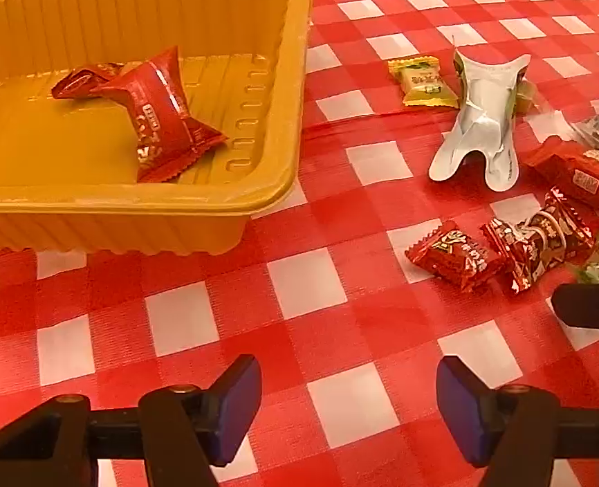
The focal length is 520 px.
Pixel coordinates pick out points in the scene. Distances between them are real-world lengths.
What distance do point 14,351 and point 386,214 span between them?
183mm

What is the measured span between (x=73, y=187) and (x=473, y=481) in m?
0.174

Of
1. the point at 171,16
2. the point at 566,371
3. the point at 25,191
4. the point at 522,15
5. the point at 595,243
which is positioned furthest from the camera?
the point at 522,15

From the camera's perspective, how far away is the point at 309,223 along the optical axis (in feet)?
0.773

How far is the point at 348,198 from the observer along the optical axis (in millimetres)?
243

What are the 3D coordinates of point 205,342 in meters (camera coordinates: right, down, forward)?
(-0.038, 0.040, 0.205)

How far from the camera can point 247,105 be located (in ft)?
0.947

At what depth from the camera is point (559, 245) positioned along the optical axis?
0.210m

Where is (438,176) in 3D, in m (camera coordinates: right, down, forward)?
(0.066, -0.032, 0.238)

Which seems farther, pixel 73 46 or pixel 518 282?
pixel 73 46

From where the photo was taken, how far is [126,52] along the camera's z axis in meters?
0.320

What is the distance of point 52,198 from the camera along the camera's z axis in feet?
0.536

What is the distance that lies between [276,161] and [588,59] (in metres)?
0.279

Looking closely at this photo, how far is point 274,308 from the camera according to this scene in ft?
0.695

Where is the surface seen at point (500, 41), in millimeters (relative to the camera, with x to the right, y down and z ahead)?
(139, -144, 324)

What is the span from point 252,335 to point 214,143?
108mm

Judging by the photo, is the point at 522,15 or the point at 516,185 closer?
the point at 516,185

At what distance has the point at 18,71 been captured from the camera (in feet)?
1.076

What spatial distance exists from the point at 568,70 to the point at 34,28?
37.3 centimetres

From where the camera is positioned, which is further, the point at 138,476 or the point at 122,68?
the point at 122,68

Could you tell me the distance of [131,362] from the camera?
20.0 cm

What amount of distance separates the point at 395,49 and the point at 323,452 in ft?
0.835

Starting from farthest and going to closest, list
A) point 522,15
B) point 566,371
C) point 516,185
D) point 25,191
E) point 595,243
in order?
1. point 522,15
2. point 516,185
3. point 595,243
4. point 566,371
5. point 25,191
